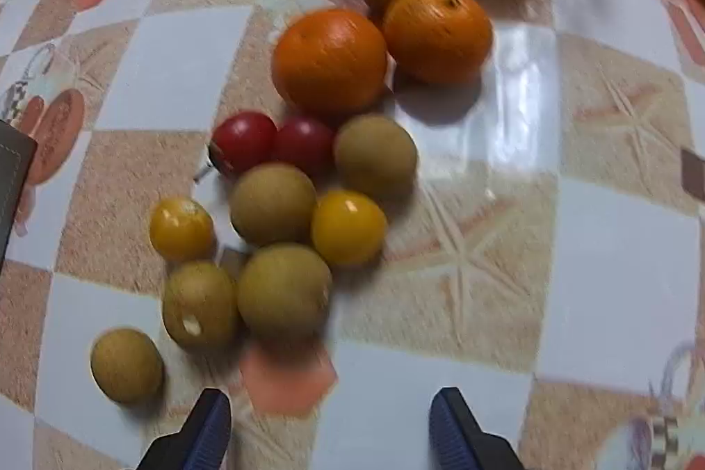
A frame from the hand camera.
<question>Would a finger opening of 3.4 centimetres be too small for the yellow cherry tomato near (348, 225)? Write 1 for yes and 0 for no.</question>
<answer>0</answer>
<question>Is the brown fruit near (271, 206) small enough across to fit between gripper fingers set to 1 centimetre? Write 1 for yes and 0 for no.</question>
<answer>0</answer>
